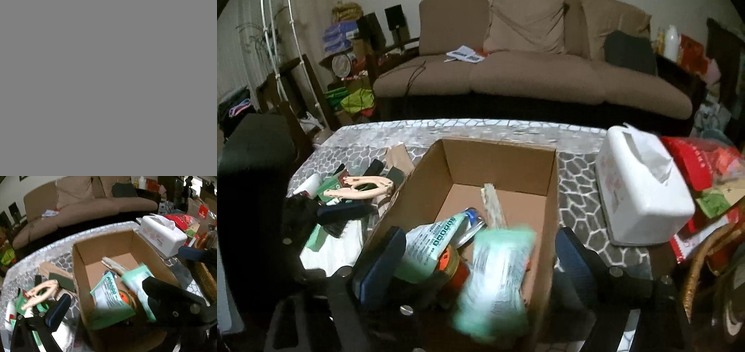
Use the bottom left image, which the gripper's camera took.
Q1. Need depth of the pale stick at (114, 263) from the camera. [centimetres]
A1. 25.0 centimetres.

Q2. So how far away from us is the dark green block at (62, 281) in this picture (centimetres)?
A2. 20.6 centimetres.

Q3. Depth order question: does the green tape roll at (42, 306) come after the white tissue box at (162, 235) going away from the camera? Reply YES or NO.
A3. NO.

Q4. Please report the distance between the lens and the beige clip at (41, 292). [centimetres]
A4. 19.2 centimetres.

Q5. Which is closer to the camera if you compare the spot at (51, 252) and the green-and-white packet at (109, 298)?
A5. The green-and-white packet at (109, 298).

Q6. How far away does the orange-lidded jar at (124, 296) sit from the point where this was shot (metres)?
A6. 0.156 metres.

